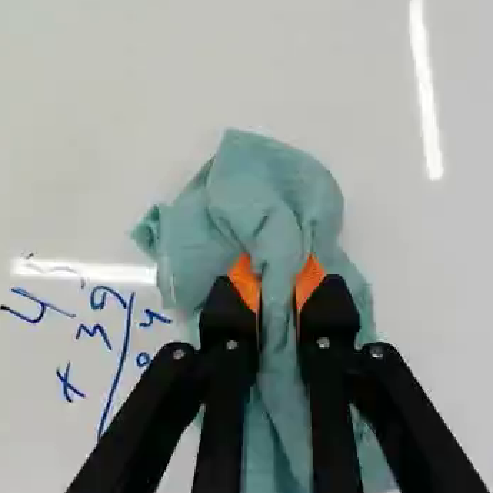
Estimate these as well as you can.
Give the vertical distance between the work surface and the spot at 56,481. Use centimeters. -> 0.0 centimetres
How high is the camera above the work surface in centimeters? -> 24.2 centimetres
